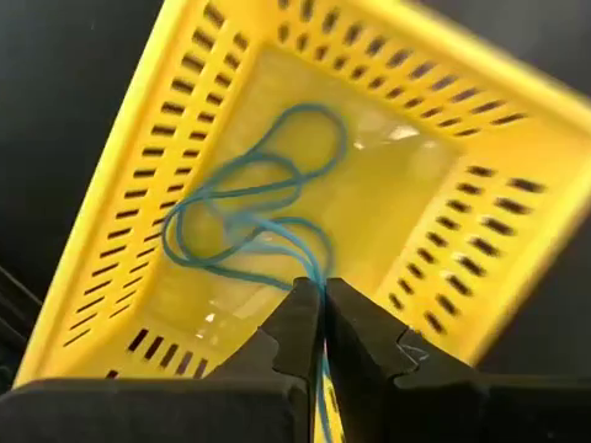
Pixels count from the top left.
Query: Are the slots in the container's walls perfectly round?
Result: No, they are elongated
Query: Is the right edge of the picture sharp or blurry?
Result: Blurry
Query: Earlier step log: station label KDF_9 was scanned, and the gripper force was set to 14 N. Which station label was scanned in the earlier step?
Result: KDF_9
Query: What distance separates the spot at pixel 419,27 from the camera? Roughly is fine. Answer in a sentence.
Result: The camera is separated from the spot at pixel 419,27 by 92 mm.
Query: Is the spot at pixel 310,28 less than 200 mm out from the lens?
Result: Yes
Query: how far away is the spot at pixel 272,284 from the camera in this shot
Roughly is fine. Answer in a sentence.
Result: The z-distance from the camera to the spot at pixel 272,284 is 170 mm.
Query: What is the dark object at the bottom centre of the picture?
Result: The gripper's black fingers
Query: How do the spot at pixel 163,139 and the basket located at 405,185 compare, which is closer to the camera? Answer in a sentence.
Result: Of the spot at pixel 163,139 and the basket located at 405,185, the camera is closer to the spot at pixel 163,139.
